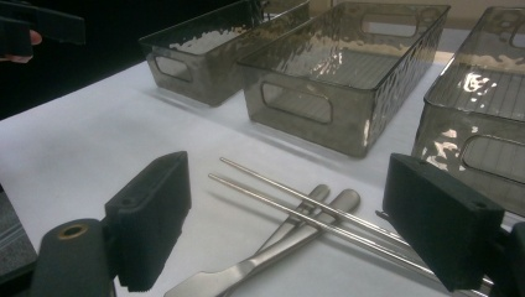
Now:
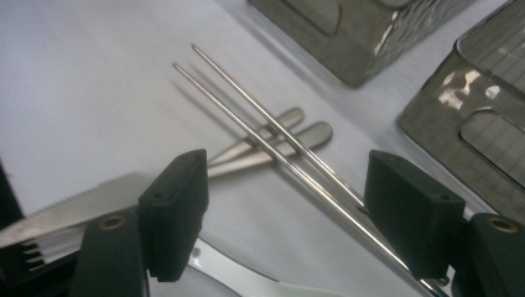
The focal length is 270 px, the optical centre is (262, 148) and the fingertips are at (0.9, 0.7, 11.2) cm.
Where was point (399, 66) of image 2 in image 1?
[388, 134]
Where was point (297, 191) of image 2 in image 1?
[350, 253]
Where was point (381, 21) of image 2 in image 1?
[365, 101]
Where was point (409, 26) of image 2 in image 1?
[384, 102]
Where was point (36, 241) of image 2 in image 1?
out of view
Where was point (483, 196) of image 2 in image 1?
[516, 211]
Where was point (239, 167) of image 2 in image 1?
[291, 246]
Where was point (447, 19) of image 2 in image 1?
[407, 94]
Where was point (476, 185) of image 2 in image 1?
[506, 204]
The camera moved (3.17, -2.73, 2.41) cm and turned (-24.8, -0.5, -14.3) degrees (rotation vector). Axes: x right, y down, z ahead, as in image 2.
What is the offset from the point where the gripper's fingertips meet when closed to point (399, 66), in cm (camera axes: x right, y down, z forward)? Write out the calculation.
Match in image 1: (388, 134)
Lens distortion: small
With the camera's turn undone = (388, 134) rotated by (24.8, 0.5, 14.3) degrees = (419, 45)
Disparity in y = 45 - 66 = -21 px
Pixels from centre = 45 - 148 = -103 px
Depth = (focal length * move down - pixels from centre * move ahead) / disparity = (270 * (-2.73) - (-103) * 2.41) / (-21) = (-737.1 - (-248.23)) / (-21) = -488.87 / (-21) = 23.3 cm
Right of the camera = (x - centre x) * depth / focal length = (399 - 262) * 23.3 / 270 = 11.8 cm
Down from the camera = (y - centre y) * depth / focal length = (66 - 148) * 23.3 / 270 = -7.1 cm
Offset = (right, down, depth) - fingertips = (11.8, -7.1, 23.3) - (0.9, 0.7, 11.2) = (10.9, -7.8, 12.1) cm
If I closed now, would that point be between the fingertips? no
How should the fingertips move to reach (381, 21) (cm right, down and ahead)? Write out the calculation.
Match in image 1: (365, 101)
Lens distortion: small
With the camera's turn undone = (365, 101) rotated by (24.8, 0.5, 14.3) degrees = (412, -2)
Disparity in x = 412 - 381 = 31 px
Pixels from centre = 412 - 262 = 150 px
Depth = (focal length * move right - pixels from centre * move ahead) / disparity = (270 * 3.17 - 150 * 2.41) / 31 = (855.9 - 361.5) / 31 = 494.4 / 31 = 15.9 cm
Right of the camera ≈ 7.1 cm
Down from the camera ≈ -7.6 cm
Offset = (right, down, depth) - fingertips = (7.1, -7.6, 15.9) - (0.9, 0.7, 11.2) = (6.2, -8.3, 4.7) cm
If I closed now, would that point be between the fingertips? no
